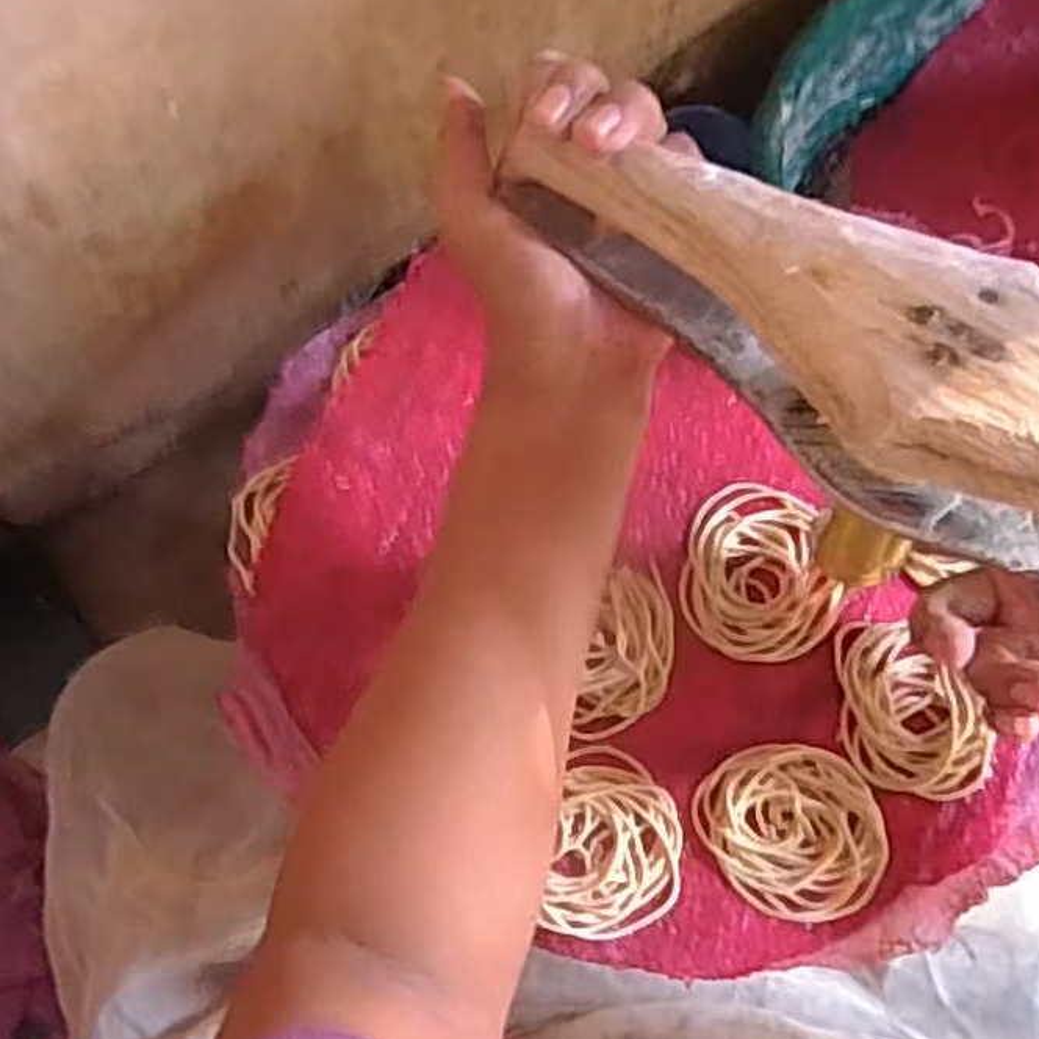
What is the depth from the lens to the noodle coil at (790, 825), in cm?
42.9
